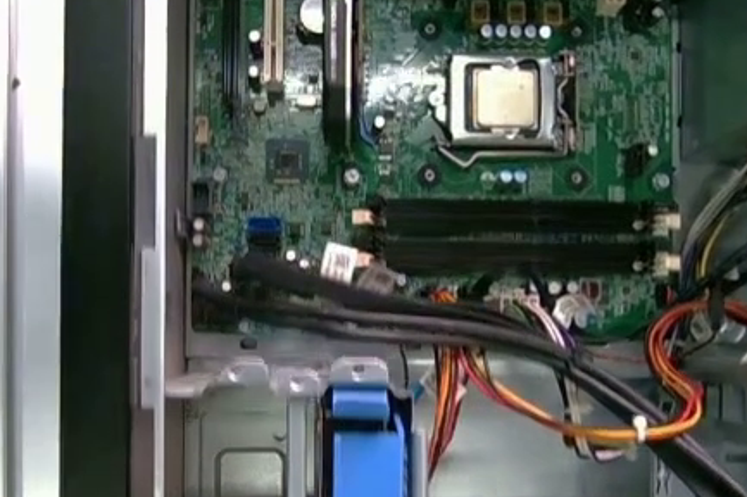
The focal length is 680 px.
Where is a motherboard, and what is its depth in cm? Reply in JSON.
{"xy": [437, 104], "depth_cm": 34.2}
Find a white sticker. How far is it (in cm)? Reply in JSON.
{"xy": [340, 259], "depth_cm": 27.3}
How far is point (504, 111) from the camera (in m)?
0.338
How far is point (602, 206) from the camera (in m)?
0.338
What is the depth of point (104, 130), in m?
0.184
